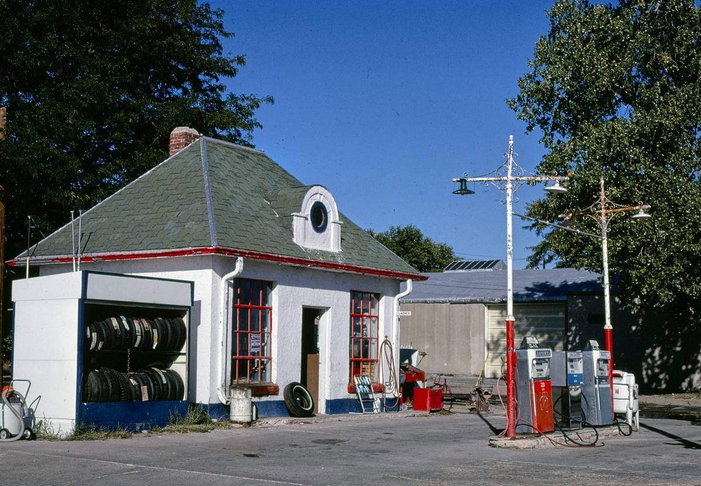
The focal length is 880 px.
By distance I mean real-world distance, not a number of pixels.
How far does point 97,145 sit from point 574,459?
21.9 m

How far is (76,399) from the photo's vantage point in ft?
47.6

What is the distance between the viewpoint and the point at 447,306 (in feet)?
138

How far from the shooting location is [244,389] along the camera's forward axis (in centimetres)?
1716

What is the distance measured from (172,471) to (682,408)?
2072cm

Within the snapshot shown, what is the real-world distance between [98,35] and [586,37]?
55.2 ft

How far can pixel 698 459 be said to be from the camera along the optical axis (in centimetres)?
1375

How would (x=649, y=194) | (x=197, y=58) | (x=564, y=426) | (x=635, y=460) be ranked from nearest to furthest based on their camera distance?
(x=635, y=460)
(x=564, y=426)
(x=649, y=194)
(x=197, y=58)

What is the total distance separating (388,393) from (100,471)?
11.3 m

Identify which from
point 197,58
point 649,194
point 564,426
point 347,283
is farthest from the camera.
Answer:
point 197,58

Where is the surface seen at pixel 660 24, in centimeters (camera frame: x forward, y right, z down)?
(2775, 980, -690)

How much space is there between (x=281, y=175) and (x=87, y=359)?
8.07 m

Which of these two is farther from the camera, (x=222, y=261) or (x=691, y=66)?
(x=691, y=66)

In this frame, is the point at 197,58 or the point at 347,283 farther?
the point at 197,58

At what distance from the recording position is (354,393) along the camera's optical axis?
20.6 m

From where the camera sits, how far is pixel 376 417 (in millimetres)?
20250

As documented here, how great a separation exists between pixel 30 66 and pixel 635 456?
2300 cm

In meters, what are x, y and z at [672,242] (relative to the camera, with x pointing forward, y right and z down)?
(26.08, 9.56, -0.03)

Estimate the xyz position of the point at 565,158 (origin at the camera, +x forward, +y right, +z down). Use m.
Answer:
(28.41, 6.97, -2.73)

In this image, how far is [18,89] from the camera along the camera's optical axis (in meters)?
30.1

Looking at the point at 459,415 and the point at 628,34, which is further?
the point at 628,34

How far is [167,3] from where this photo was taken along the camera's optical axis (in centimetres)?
3406

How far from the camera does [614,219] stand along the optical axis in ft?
89.5
